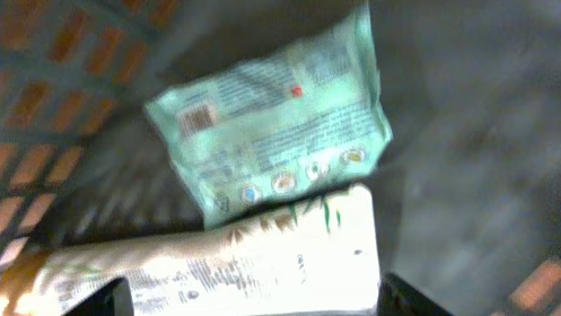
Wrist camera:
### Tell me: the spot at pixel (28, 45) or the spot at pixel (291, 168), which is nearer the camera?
The nearer to the camera, of the spot at pixel (28, 45) and the spot at pixel (291, 168), is the spot at pixel (28, 45).

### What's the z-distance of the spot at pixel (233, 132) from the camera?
The range from the camera to the spot at pixel (233, 132) is 189 millimeters.

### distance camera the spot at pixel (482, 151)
By my estimate, the spot at pixel (482, 151) is 201 millimeters from the camera.

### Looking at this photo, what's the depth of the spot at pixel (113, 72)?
Seen from the camera, the spot at pixel (113, 72) lies at a depth of 191 millimeters.

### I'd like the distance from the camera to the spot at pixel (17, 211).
In this image, the depth of the spot at pixel (17, 211) is roughly 196 millimeters.

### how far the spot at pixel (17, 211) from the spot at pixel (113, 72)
The straight-line distance between the spot at pixel (17, 211) and the spot at pixel (113, 72) is 96 millimeters.

